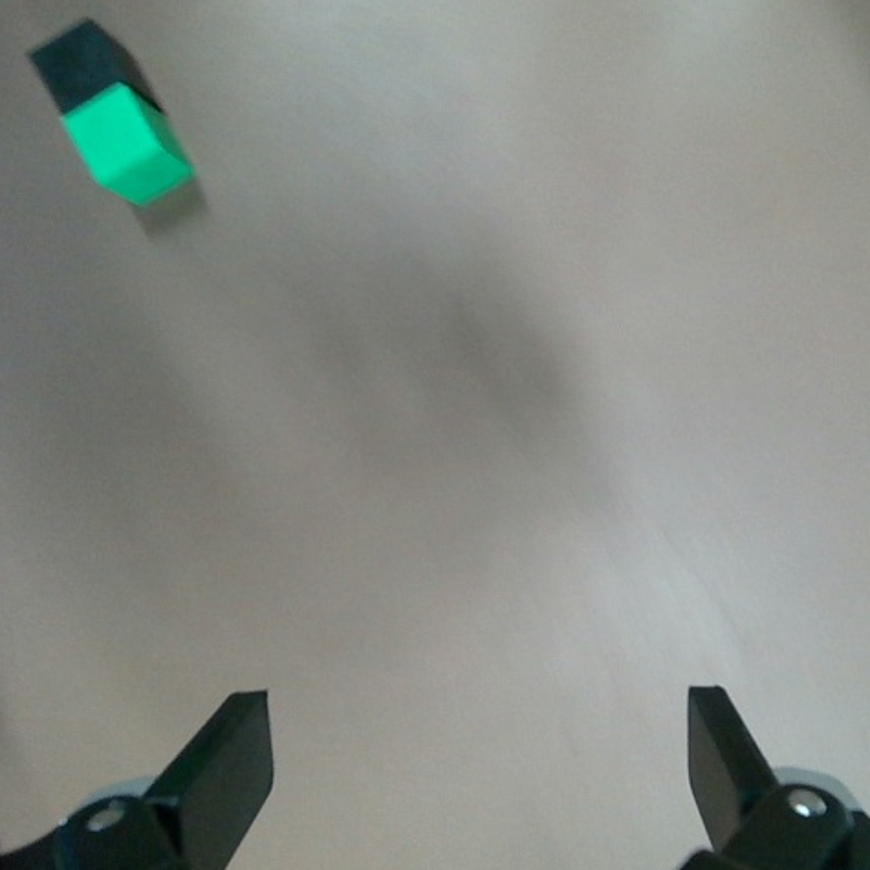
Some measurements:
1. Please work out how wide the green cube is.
43 mm, roughly.
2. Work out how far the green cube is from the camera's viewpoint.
Somewhere near 329 mm.
